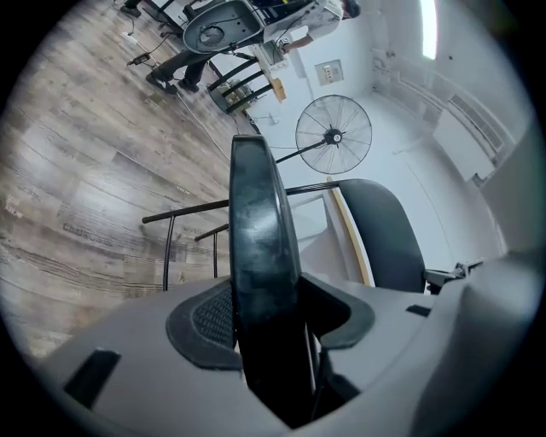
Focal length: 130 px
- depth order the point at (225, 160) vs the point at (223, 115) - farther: The point at (223, 115).
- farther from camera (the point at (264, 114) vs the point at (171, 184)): The point at (264, 114).
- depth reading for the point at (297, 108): 234 cm.
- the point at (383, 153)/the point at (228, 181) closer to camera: The point at (228, 181).
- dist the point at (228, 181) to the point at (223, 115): 111 cm.
